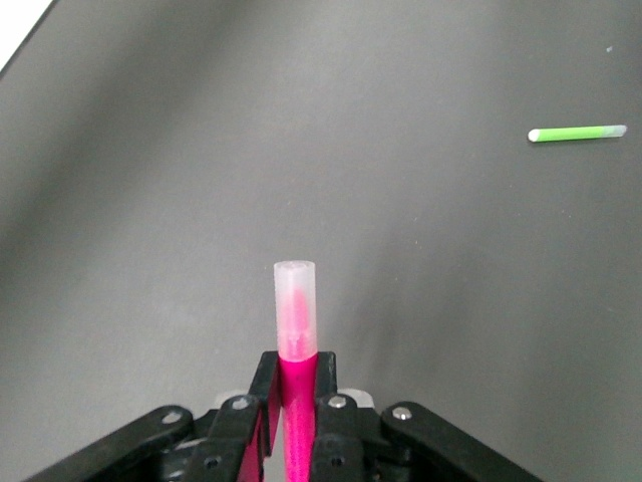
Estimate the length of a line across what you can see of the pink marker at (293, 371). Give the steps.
True size ~ 1.3 cm
Edges: (279, 372), (315, 370)
Size in pixels = sqrt((315 - 279)**2 + (372 - 370)**2) = 36 px
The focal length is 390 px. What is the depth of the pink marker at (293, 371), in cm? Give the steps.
Distance = focal length * true size / size in pixels = 390 * 1.3 / 36 = 14.1 cm
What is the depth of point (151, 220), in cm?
43.6
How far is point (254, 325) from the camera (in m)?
0.43
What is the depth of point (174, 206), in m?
0.44
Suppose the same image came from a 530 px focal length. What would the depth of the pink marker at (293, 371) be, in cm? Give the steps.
Distance = focal length * true size / size in pixels = 530 * 1.3 / 36 = 19.1 cm
